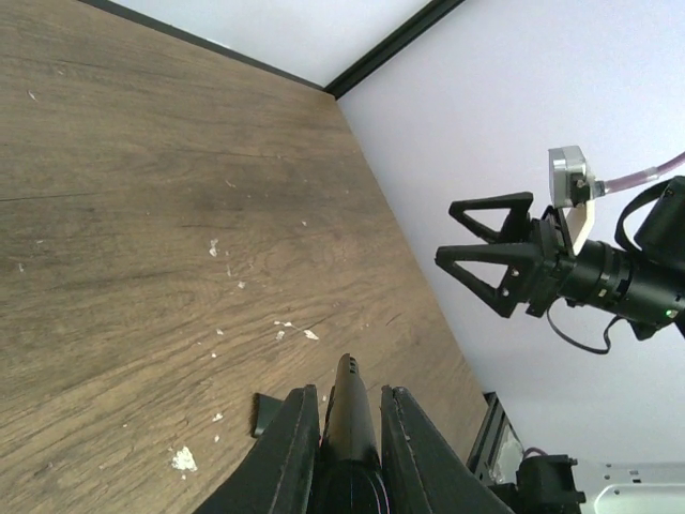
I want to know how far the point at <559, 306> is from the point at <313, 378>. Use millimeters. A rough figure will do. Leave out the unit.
548
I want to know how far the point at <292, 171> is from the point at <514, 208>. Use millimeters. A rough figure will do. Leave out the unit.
328
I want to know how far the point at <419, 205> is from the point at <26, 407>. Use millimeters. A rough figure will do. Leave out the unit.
744
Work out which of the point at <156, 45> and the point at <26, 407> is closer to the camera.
point at <26, 407>
